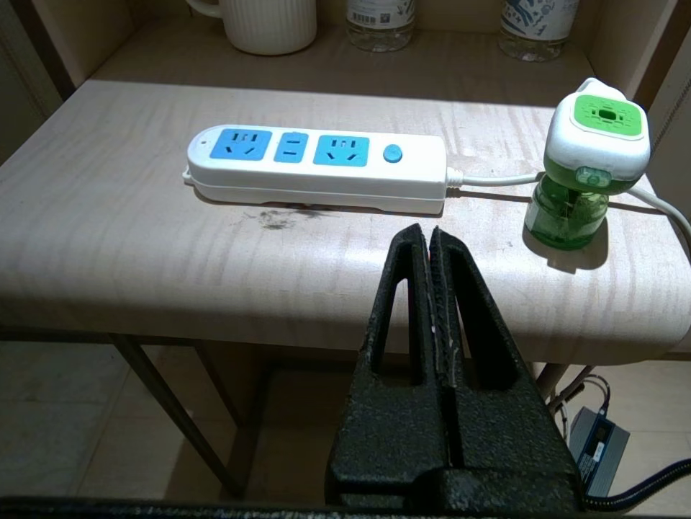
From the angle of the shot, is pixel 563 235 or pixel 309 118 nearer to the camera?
pixel 563 235

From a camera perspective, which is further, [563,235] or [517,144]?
[517,144]

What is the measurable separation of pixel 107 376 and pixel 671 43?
117.3 cm

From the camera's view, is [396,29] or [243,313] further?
[396,29]

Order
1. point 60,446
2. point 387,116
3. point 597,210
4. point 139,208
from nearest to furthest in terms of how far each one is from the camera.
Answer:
point 597,210
point 139,208
point 387,116
point 60,446

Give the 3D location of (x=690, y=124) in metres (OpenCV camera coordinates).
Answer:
(0.487, -0.191, 0.617)

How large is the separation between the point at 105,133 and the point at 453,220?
28.2 cm

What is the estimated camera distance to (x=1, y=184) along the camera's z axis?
348mm

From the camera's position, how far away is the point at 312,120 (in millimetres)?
402

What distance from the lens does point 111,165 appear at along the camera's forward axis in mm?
358

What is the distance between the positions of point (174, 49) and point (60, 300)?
0.981ft

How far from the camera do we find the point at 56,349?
114.5cm

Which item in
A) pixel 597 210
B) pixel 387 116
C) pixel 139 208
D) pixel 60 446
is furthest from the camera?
pixel 60 446

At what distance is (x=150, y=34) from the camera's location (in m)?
0.515

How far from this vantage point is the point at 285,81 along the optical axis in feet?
1.460

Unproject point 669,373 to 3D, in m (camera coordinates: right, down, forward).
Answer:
(0.809, 0.285, 1.095)

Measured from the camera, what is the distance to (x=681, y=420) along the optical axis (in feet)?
3.348

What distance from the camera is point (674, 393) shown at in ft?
3.484

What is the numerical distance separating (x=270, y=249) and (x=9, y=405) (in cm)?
107.4

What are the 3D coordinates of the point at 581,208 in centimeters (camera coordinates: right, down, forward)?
(13.7, -3.0, 26.2)

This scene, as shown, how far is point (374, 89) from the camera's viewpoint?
1.411ft

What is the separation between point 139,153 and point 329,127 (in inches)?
5.79

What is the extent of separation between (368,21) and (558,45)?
19.3cm
